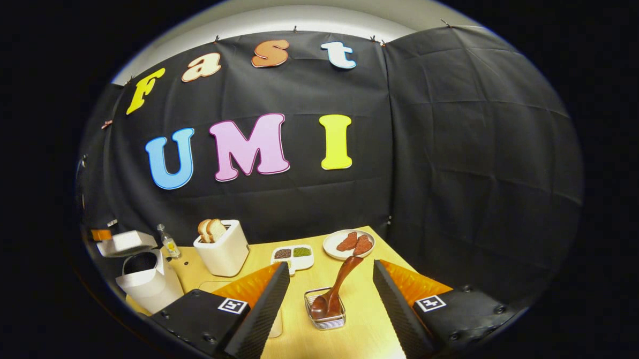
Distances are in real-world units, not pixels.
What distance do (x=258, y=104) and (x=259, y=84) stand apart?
4.82 inches

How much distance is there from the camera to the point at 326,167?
32.33 inches

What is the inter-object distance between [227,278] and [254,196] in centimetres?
42.5

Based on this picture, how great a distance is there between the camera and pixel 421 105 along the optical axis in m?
0.733

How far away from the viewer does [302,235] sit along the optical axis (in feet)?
2.725

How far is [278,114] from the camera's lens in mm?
721

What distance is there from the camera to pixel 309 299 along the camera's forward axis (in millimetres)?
283

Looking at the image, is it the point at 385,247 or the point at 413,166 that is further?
the point at 413,166

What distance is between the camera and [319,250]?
59.8 centimetres

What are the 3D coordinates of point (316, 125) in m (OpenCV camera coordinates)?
(-0.017, -0.288, 0.780)

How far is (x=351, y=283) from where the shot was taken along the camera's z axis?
0.398 m

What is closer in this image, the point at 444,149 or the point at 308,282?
the point at 308,282

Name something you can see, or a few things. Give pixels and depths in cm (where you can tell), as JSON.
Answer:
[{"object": "cooker", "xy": [144, 276]}, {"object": "spoon", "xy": [332, 294], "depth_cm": 26.6}, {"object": "holder", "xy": [325, 314], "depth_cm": 23.4}]

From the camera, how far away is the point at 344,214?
2.894 feet

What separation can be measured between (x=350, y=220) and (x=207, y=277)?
765 mm

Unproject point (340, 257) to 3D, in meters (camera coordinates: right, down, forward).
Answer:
(0.068, 0.289, 0.510)

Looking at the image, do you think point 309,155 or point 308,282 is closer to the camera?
point 308,282

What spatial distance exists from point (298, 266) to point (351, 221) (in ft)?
1.570
